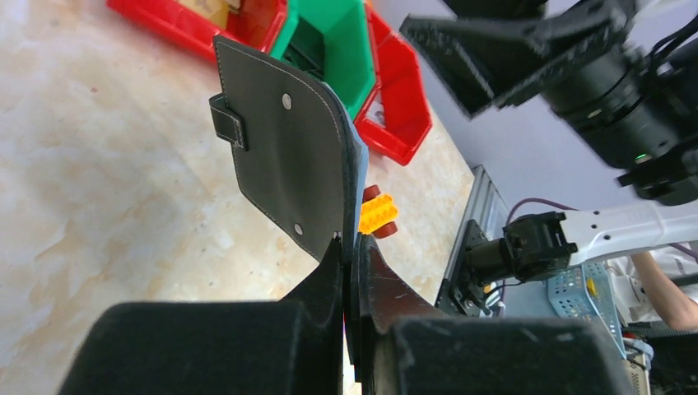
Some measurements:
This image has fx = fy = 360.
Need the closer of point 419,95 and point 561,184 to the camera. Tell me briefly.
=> Point 419,95, it seems.
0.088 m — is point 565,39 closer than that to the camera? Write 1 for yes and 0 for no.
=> 0
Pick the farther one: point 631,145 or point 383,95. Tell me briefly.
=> It would be point 383,95.
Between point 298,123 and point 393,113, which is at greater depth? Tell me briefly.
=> It's point 393,113.
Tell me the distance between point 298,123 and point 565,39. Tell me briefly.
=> Straight line: 0.160 m.
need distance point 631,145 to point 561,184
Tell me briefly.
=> roughly 0.565 m
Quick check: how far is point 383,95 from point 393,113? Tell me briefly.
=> Straight line: 0.044 m.
